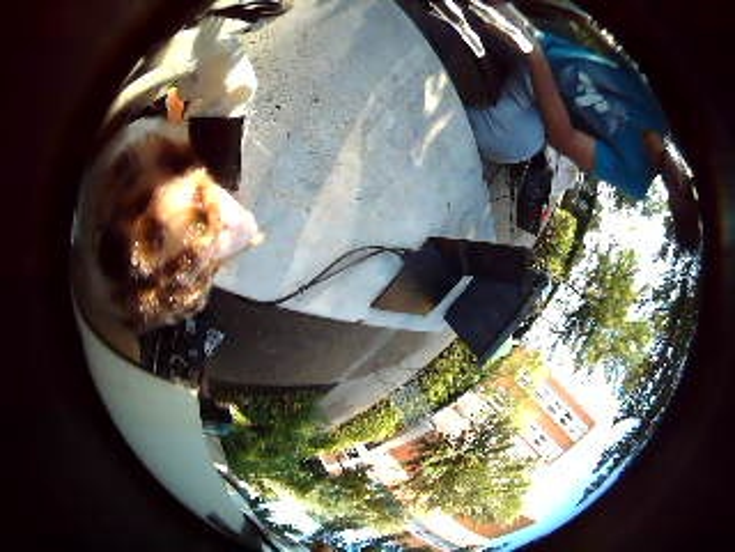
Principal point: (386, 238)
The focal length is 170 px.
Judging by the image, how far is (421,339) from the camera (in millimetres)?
2411

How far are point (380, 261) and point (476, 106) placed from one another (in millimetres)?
487

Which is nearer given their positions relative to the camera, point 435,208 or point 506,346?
point 435,208

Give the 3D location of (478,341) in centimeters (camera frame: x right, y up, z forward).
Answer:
(40.3, -36.8, 62.1)

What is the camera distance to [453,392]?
3.341 meters

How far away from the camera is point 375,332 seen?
162.8 centimetres

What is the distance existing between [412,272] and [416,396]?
4315 millimetres

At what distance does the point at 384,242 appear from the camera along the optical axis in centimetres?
36.9

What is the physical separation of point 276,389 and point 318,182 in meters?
2.167

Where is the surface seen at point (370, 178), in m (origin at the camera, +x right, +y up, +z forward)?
(-0.021, 0.127, 0.278)

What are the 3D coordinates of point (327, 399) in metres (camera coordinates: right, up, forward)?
(-0.840, -2.185, 2.042)

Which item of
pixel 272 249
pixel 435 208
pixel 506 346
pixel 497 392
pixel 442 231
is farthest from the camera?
pixel 497 392

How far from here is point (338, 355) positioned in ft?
5.020

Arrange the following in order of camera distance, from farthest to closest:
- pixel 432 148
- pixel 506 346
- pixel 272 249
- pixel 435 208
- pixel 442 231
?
pixel 506 346 > pixel 442 231 > pixel 435 208 > pixel 432 148 > pixel 272 249

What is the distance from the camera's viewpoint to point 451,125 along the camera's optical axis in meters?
0.298

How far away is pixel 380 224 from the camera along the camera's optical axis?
1.105 ft

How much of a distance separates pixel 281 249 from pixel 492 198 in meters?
1.577

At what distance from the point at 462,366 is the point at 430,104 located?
451.5cm

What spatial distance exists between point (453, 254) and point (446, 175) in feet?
0.687

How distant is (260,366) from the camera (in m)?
1.069

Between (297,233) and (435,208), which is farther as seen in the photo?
(435,208)

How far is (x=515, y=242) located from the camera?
237.3cm

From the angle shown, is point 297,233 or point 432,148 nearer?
point 297,233
